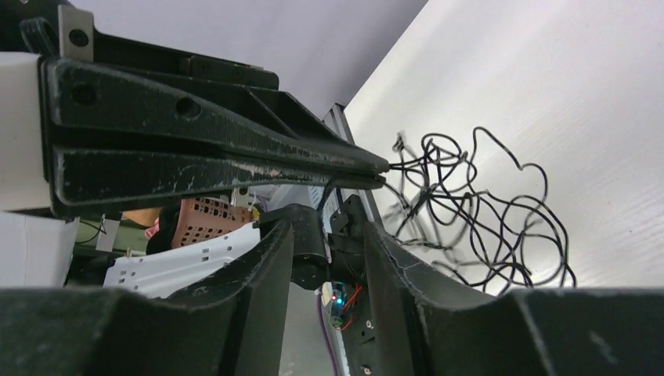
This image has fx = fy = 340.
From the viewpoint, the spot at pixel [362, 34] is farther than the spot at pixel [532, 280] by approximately twenty-seven centimetres.
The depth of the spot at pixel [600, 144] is twenty-six centimetres.
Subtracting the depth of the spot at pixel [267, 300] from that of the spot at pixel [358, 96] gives forty-nine centimetres.
